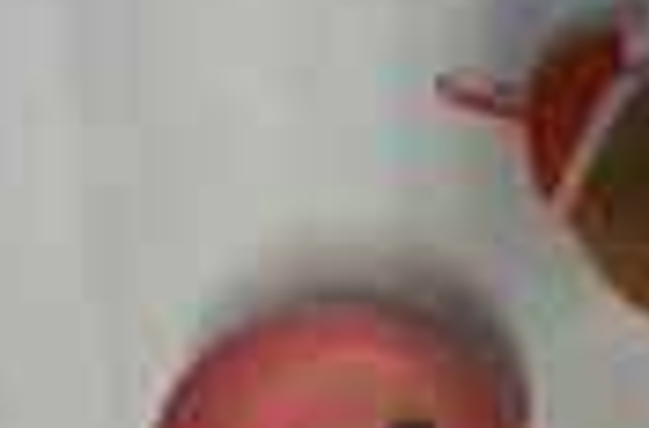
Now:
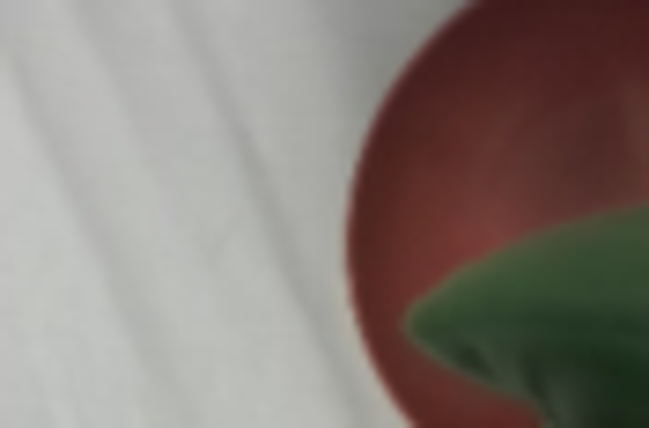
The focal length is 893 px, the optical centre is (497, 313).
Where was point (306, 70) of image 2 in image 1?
[184, 258]
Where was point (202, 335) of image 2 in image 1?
[48, 394]
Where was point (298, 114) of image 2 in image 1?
[169, 282]
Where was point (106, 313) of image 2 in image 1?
out of view
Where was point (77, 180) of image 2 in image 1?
out of view
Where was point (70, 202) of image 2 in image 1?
out of view
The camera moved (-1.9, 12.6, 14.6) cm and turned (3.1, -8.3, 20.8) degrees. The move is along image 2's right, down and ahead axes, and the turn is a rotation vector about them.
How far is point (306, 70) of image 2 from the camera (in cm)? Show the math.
In image 1: (184, 258)
Lens distortion: small
Corrected for the turn = (184, 258) rotated by (-3.1, 8.3, -20.8) degrees = (330, 394)
Shift in y = 394 - 70 = 324 px
Pixels from centre = 394 - 313 = 81 px
Depth = (focal length · move down - pixels from centre · move ahead) / shift = (893 · 12.6 - 81 · 14.6) / 324 = (11251.8 - 1182.6) / 324 = 10069.2 / 324 = 31.1 cm
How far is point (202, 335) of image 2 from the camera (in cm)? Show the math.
In image 1: (48, 394)
Lens distortion: small
Corrected for the turn = (48, 394) rotated by (-3.1, 8.3, -20.8) degrees = (256, 561)
Shift in y = 561 - 335 = 226 px
Pixels from centre = 561 - 313 = 248 px
Depth = (focal length · move down - pixels from centre · move ahead) / shift = (893 · 12.6 - 248 · 14.6) / 226 = (11251.8 - 3620.8) / 226 = 7631 / 226 = 33.8 cm
